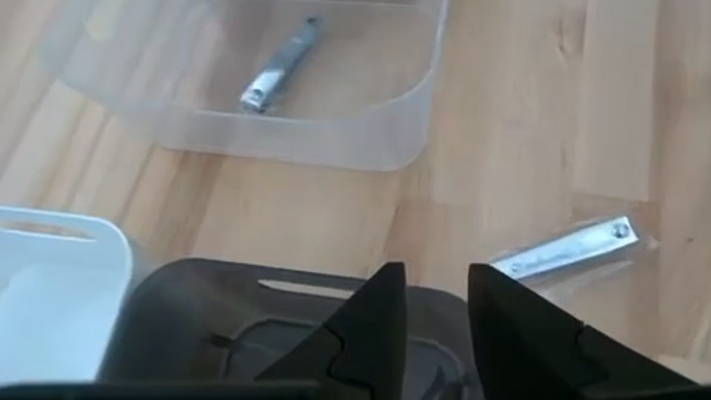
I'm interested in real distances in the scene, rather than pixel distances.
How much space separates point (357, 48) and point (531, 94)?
115mm

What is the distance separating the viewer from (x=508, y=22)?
0.315m

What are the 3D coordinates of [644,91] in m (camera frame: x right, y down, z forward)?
(0.170, -0.064, 0.281)

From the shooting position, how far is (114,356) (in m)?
0.188

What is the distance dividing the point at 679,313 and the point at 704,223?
0.051m

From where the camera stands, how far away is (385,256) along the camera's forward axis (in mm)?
270

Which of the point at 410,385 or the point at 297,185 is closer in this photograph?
the point at 410,385

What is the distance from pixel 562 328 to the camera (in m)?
0.070

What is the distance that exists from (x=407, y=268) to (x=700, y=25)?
23.8cm

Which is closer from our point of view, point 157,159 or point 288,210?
point 288,210

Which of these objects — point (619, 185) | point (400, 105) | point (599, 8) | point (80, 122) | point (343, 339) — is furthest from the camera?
point (80, 122)

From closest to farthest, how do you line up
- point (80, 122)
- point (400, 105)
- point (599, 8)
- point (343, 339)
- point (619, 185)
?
point (343, 339), point (400, 105), point (619, 185), point (599, 8), point (80, 122)

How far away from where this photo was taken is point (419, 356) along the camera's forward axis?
0.247 metres

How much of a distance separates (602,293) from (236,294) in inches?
7.03

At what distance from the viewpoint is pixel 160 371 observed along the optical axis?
215mm

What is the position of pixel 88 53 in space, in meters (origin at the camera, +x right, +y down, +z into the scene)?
(-0.187, -0.103, 0.363)

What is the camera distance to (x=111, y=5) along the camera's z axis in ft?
1.241

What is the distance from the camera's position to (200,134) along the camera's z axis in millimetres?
288

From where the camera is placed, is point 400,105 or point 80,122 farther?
point 80,122

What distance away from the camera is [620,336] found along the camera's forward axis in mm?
234

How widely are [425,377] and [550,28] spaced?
22.6 cm

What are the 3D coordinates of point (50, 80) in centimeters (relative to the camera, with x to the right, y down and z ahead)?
(-21.0, -8.2, 35.9)

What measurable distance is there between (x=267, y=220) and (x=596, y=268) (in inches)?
7.12
